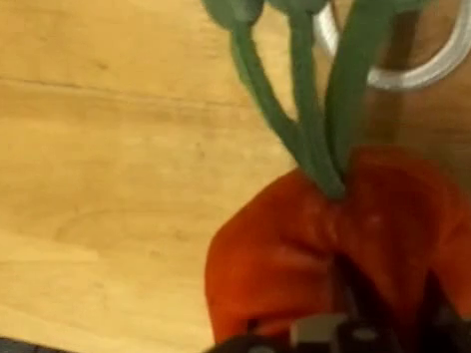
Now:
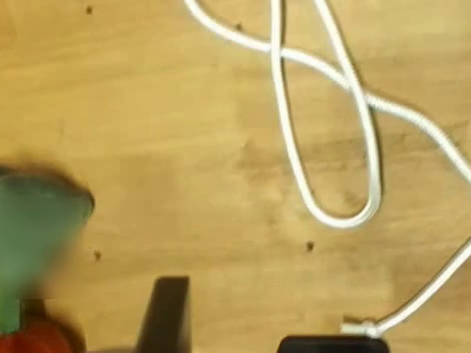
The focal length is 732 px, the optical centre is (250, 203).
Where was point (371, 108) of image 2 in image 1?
out of view
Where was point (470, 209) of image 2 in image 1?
out of view
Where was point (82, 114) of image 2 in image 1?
out of view
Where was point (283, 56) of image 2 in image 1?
out of view
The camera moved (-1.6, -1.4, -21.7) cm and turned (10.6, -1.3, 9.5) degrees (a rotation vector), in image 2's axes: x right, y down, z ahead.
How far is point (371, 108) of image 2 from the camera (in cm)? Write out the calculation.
Match in image 1: out of view, so can't triangulate
Depth by eye ≈ 41.9 cm
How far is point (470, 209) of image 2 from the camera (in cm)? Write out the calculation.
Match in image 1: out of view, so can't triangulate
Depth by eye ≈ 43.1 cm
